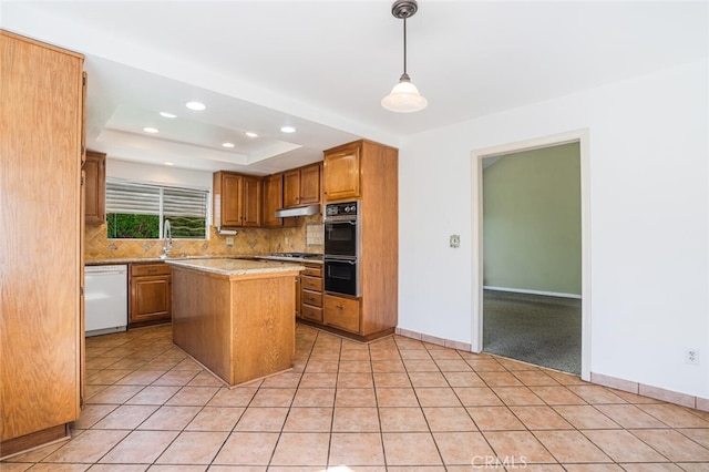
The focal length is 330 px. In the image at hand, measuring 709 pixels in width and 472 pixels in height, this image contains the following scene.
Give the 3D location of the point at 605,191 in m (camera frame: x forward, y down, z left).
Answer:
(2.70, -0.36, -2.03)

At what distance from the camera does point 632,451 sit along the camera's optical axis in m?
1.85

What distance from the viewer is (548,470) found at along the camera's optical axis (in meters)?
1.68

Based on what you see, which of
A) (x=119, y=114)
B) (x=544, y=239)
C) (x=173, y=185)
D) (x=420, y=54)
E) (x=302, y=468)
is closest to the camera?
(x=302, y=468)

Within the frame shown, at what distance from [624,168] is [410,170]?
2045 mm

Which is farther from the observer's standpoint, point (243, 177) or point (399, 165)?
point (243, 177)

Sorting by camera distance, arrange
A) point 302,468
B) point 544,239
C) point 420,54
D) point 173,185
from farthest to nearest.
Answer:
point 544,239
point 173,185
point 420,54
point 302,468

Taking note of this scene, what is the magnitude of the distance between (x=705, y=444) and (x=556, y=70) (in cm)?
255

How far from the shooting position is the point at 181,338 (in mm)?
3506

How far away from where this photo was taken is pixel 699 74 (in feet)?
7.70

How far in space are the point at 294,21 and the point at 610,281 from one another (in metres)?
2.99

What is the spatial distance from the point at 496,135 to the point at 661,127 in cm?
123

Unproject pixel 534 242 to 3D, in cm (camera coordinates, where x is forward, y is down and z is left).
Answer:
(733, 13, -396)

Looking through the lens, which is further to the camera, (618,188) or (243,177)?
(243,177)

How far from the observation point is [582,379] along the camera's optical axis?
9.12 feet

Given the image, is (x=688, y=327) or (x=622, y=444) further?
(x=688, y=327)

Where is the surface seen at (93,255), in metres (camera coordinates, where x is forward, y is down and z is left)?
(4.48, 0.26, 3.51)

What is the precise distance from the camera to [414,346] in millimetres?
3697

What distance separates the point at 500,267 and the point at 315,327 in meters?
5.36

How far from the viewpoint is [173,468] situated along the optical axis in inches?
66.4

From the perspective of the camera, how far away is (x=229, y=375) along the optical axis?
8.56ft

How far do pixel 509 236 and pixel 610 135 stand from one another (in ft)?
17.7

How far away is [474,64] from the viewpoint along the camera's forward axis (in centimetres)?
239
